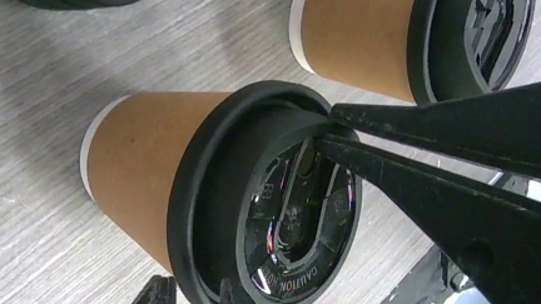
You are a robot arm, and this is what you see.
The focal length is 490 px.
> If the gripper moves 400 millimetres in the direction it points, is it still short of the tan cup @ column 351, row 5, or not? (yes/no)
No.
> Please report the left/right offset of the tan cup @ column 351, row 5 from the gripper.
77 millimetres to the right.
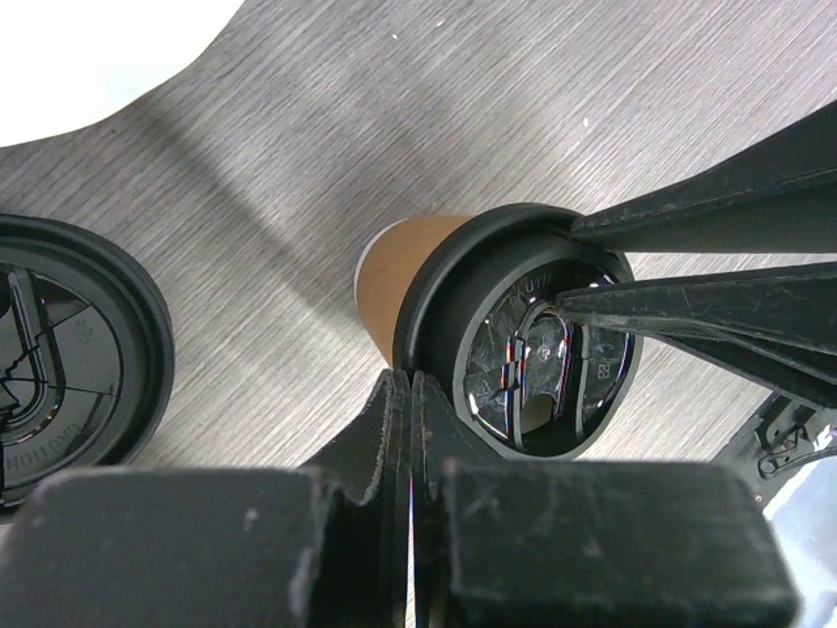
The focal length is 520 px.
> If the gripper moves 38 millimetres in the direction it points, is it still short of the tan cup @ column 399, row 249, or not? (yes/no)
Yes.
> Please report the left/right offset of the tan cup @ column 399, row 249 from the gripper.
4 millimetres to the left.
